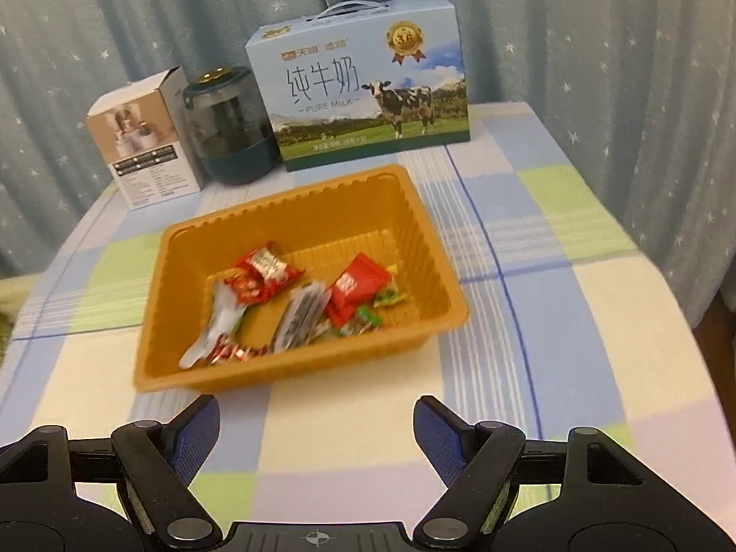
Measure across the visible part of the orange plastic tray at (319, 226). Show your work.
Actual span: about 26.8 cm
Edge pixels: (143, 324), (441, 245)
Apparent span = sqrt((441 - 143)^2 + (324 - 245)^2) = 308 px
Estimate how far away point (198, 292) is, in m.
0.462
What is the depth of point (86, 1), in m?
0.581
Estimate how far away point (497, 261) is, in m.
0.405
